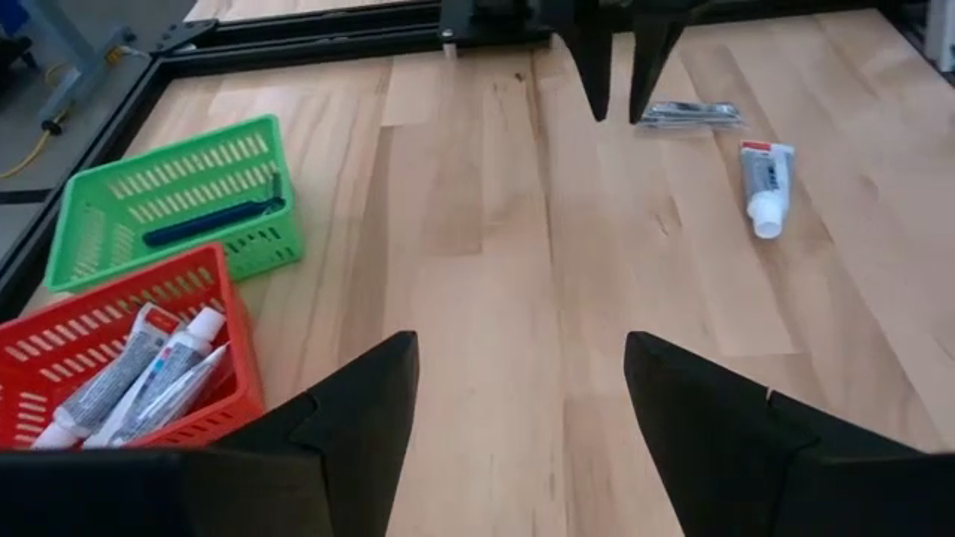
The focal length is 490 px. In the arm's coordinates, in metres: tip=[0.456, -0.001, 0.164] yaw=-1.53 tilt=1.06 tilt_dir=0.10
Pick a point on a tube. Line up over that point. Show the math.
Tube: at (764, 185)
Going straight down, the gripper lands at: (541, 530)
Gap right in the image ~ 0.168 m
Gap up in the image ~ 0.199 m
Image right, in the arm's axes = (cos(yaw), sin(yaw)) = (cos(-1.53), sin(-1.53)) = (0.041, -0.999)
Image up, in the arm's axes = (-sin(yaw), cos(yaw)) = (0.999, 0.041)
Move = gap right * image right + gap up * image up = 0.168 * (0.041, -0.999) + 0.199 * (0.999, 0.041) = (0.206, -0.160) m
New position = tip + move = (0.456, -0.001) + (0.206, -0.160) = (0.662, -0.161) m
Distance to move = sqrt(0.206**2 + (-0.160)**2) = 0.261 m
Lined up before the move (within 0.02 m)? 0.261 >= 0.02, so no
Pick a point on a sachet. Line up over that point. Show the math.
Sachet: at (690, 114)
Going straight down, the gripper lands at: (541, 530)
Gap right in the image ~ 0.144 m
Gap up in the image ~ 0.292 m
Image right, in the arm's axes = (cos(yaw), sin(yaw)) = (cos(-1.53), sin(-1.53)) = (0.041, -0.999)
Image up, in the arm's axes = (-sin(yaw), cos(yaw)) = (0.999, 0.041)
Move = gap right * image right + gap up * image up = 0.144 * (0.041, -0.999) + 0.292 * (0.999, 0.041) = (0.298, -0.132) m
New position = tip + move = (0.456, -0.001) + (0.298, -0.132) = (0.754, -0.133) m
Distance to move = sqrt(0.298**2 + (-0.132)**2) = 0.326 m
Lined up before the move (within 0.02 m)? 0.326 >= 0.02, so no
